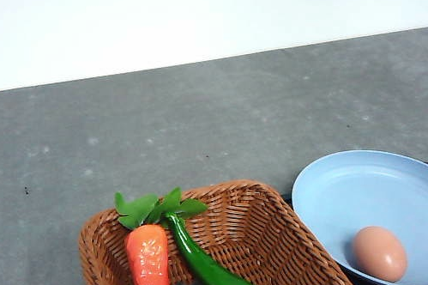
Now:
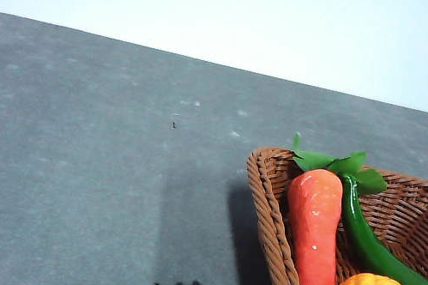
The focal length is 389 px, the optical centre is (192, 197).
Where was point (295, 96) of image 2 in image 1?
[143, 91]
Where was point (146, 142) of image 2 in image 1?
[1, 227]
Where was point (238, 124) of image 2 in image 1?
[91, 158]
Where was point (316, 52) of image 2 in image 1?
[149, 37]
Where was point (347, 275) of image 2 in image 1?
out of view
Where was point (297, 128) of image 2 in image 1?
[148, 134]
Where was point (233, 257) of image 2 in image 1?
out of view
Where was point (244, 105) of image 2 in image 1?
[94, 128]
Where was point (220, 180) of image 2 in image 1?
hidden
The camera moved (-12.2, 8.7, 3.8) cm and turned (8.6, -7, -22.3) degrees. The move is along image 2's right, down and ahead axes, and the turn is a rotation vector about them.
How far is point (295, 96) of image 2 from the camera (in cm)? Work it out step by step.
Match in image 1: (143, 91)
Lens distortion: small
Without the rotation = (143, 91) rotated by (-8.6, 7, 22.3) degrees = (222, 149)
Shift in x = 222 - 295 = -73 px
Pixels from centre = 222 - 192 = 30 px
Depth = (focal length * move right - pixels from centre * move ahead) / shift = (389 * (-12.2) - 30 * 3.8) / (-73) = (-4745.8 - 114) / (-73) = -4859.8 / (-73) = 66.6 cm
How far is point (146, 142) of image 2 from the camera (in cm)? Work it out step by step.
Match in image 1: (1, 227)
Lens distortion: small
Without the rotation = (1, 227) rotated by (-8.6, 7, 22.3) degrees = (46, 219)
Shift in x = 46 - 146 = -100 px
Pixels from centre = 46 - 192 = -146 px
Depth = (focal length * move right - pixels from centre * move ahead) / shift = (389 * (-12.2) - (-146) * 3.8) / (-100) = (-4745.8 - (-554.8)) / (-100) = -4191 / (-100) = 41.9 cm
